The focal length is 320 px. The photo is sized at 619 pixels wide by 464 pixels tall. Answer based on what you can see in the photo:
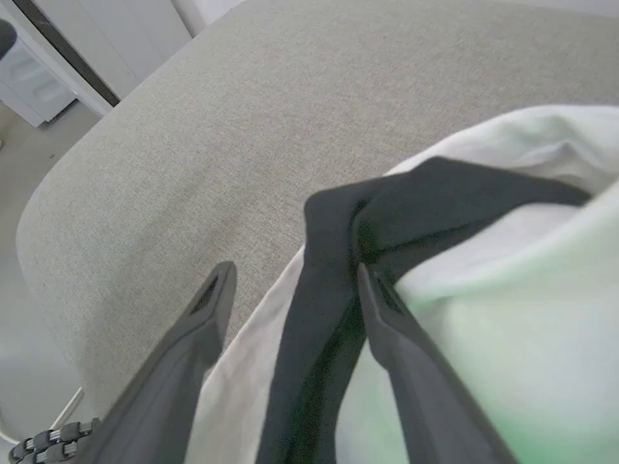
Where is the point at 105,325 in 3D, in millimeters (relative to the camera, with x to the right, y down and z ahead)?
(-140, 64, 210)

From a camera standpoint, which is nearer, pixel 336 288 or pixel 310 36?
pixel 336 288

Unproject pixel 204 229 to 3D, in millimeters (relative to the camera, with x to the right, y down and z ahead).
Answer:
(-72, -1, 214)

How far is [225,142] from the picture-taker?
0.247m

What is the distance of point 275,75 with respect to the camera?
27.0cm

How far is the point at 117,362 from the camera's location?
19.3 centimetres

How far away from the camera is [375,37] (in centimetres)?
25.4

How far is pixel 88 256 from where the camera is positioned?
245 mm

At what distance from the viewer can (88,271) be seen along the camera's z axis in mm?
238

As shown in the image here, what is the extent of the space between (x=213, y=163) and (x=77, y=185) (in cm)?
15.8

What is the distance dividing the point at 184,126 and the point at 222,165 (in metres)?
0.076

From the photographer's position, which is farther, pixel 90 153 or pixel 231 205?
pixel 90 153

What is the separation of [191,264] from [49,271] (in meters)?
0.145

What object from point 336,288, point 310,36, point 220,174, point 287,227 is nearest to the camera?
point 336,288

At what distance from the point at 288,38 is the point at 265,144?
0.134 metres

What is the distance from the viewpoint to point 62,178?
30.9cm

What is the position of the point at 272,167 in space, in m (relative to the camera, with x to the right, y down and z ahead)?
(-0.026, -0.044, 0.219)

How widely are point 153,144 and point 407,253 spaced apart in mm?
245

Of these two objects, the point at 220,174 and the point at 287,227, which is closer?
the point at 287,227

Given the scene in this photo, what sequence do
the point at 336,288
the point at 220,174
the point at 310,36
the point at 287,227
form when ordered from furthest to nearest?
the point at 310,36, the point at 220,174, the point at 287,227, the point at 336,288

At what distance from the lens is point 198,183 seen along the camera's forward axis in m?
0.235

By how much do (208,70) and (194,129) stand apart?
0.087m

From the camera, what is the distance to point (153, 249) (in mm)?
223
